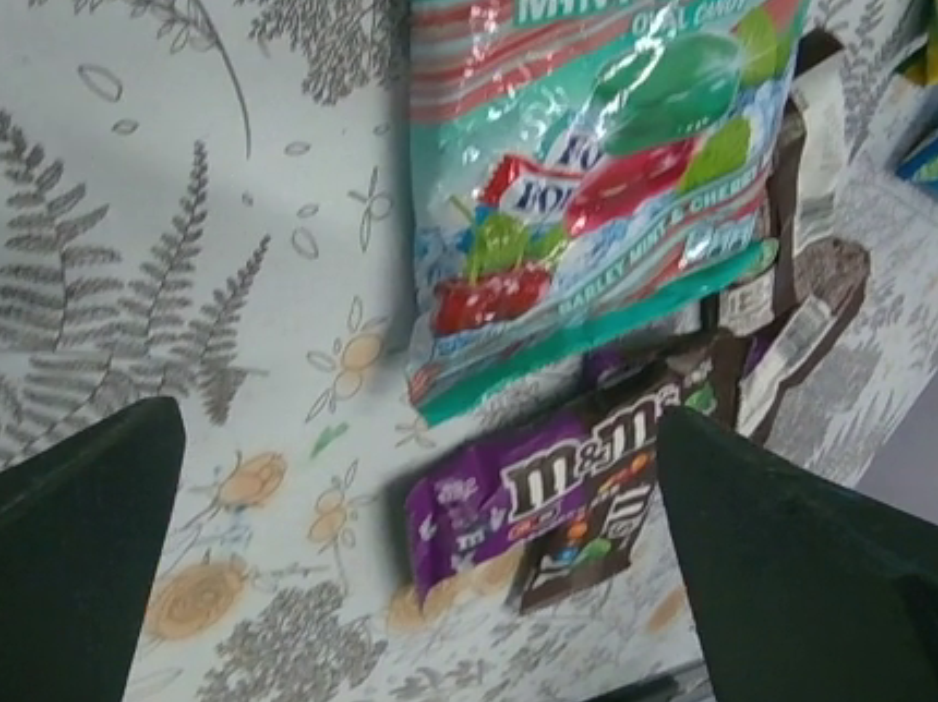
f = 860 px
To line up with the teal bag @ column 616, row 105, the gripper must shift right.
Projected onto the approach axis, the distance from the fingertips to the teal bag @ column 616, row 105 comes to 7.8cm.
